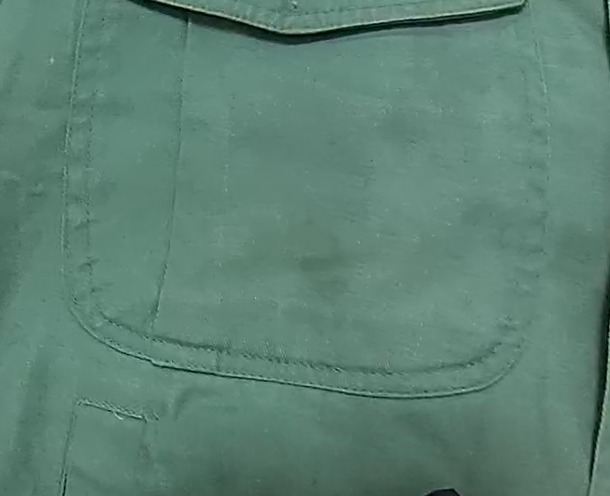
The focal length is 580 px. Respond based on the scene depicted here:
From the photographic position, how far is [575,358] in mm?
135

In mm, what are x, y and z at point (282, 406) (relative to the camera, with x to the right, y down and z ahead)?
(-5, 40, 143)

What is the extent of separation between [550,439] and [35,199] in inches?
6.18

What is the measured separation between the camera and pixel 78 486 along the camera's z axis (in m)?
0.145

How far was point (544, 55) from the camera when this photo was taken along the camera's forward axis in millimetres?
147

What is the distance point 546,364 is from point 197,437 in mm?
93

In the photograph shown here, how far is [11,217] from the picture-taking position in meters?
0.155

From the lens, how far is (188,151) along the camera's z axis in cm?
15.6

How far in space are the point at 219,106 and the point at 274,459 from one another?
9.6 cm

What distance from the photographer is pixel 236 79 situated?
157 mm

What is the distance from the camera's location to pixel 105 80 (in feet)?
0.519

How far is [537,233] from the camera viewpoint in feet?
0.465

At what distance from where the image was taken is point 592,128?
0.471 ft

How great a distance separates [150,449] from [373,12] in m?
0.136

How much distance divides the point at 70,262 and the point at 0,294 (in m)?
0.025

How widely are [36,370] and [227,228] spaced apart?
0.069 m

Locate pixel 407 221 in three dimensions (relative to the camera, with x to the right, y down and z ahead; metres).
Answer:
(0.026, -0.007, 0.146)

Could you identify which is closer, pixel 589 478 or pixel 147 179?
pixel 589 478

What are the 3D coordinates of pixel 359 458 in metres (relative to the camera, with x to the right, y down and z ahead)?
(0.015, 0.051, 0.137)

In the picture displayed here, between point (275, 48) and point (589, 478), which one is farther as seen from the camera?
point (275, 48)
